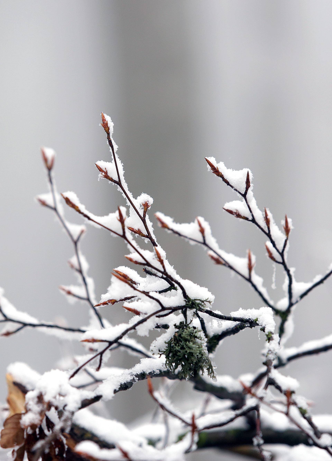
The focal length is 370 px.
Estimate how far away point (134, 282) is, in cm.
26.8
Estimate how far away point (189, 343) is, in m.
0.25
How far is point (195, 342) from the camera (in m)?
0.26
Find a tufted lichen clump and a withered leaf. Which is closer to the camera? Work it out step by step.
Tufted lichen clump: at (187, 352), depth ~ 25.3 cm
Withered leaf: at (14, 397), depth ~ 31.6 cm
Comparison: 25.3 < 31.6
Closer: tufted lichen clump
